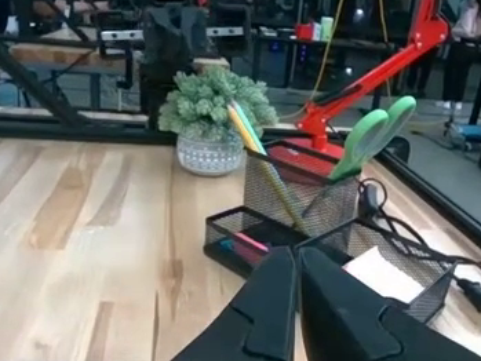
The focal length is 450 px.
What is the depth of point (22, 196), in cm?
50.5
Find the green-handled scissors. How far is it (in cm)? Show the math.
Position in the image: (372, 131)
Endpoints: (329, 176), (409, 96)
Size in the image = sqrt((409 - 329)^2 + (176 - 96)^2) = 113 px
Real size ≈ 9.8 cm
Distance = focal length * real size / size in the image = 450 * 9.8 / 113 = 39.0 cm
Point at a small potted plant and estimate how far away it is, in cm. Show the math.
Position in the image: (196, 117)
Endpoints: (178, 155), (245, 76)
Size in the image = sqrt((245 - 178)^2 + (155 - 76)^2) = 104 px
Real size ≈ 13.8 cm
Distance = focal length * real size / size in the image = 450 * 13.8 / 104 = 59.7 cm
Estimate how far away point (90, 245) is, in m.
0.427
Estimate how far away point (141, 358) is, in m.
0.304
